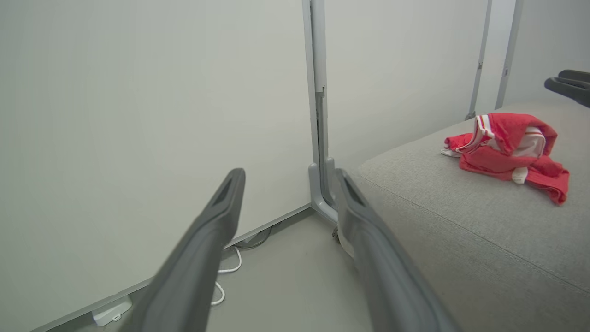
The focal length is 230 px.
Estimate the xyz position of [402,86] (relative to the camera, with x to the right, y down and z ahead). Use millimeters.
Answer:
(449, -307, 941)

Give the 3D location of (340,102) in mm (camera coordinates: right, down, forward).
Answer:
(160, -203, 798)

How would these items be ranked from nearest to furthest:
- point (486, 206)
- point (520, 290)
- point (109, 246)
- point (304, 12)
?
point (520, 290), point (486, 206), point (109, 246), point (304, 12)

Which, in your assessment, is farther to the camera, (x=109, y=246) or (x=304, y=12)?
(x=304, y=12)

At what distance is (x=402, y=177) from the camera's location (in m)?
0.467

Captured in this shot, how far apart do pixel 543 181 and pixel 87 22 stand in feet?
2.801

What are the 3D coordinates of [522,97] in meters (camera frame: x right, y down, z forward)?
(1.053, -0.287, 0.998)

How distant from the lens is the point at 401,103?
97.0 cm

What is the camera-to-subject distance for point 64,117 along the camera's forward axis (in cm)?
43.2

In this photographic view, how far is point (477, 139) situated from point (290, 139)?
1.594 ft

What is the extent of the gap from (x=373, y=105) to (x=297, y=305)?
0.735m

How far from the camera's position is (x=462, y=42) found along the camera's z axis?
41.98 inches

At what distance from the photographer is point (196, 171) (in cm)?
60.7

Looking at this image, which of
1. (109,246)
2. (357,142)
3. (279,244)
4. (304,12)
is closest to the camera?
(109,246)

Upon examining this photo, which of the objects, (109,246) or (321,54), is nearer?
(109,246)

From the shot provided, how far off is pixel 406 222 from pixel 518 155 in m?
0.215

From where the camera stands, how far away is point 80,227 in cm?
50.0

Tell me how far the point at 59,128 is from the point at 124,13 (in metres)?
0.268

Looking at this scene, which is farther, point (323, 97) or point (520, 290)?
point (323, 97)

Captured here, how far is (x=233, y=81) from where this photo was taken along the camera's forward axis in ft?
1.927

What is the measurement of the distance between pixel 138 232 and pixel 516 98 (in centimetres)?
159.4

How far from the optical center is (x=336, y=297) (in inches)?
23.75

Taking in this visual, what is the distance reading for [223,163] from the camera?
641mm
